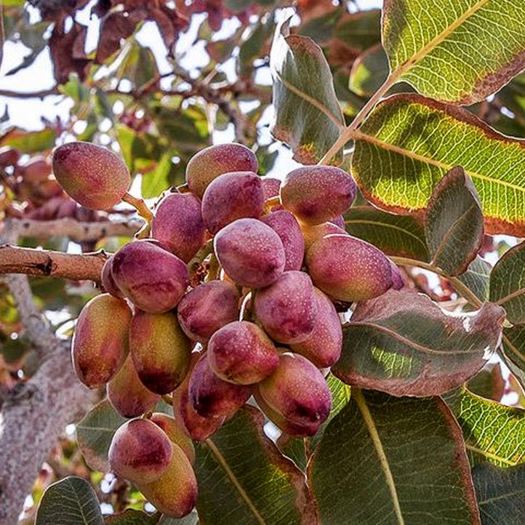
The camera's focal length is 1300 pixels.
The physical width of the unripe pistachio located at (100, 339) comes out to 1.2 centimetres.
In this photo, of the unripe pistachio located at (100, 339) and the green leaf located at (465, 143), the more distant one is the green leaf.
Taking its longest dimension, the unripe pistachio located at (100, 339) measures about 2.1 centimetres.
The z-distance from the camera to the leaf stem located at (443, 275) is 32.6 centimetres.
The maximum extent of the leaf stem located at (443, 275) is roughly 2.7 centimetres.
